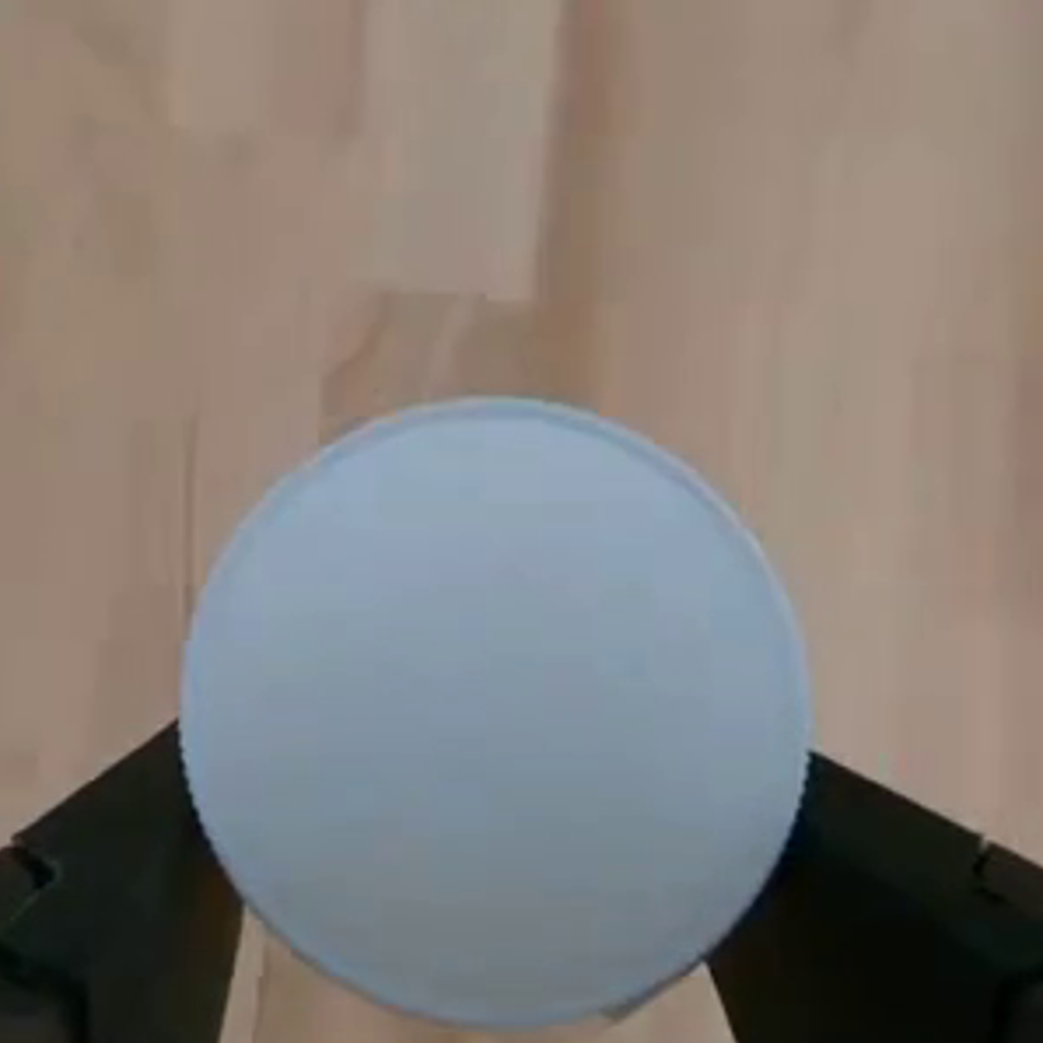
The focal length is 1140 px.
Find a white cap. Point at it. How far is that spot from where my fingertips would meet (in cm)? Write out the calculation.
Where the fingertips would meet: at (479, 742), depth: about 10.9 cm
White cap: at (495, 705), depth: about 8.1 cm
Forward = object depth - fingertip depth = 8.1 - 10.9 = -2.8 cm
Right of the fingertips: about -0.2 cm
Down from the fingertips: about -0.7 cm
Straight-line distance = sqrt(forward^2 + right^2 + down^2) = sqrt((-2.8)^2 + (-0.2)^2 + (-0.7)^2) = 2.9 cm
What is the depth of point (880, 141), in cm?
27.1
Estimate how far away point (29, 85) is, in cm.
27.0
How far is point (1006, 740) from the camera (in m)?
0.270
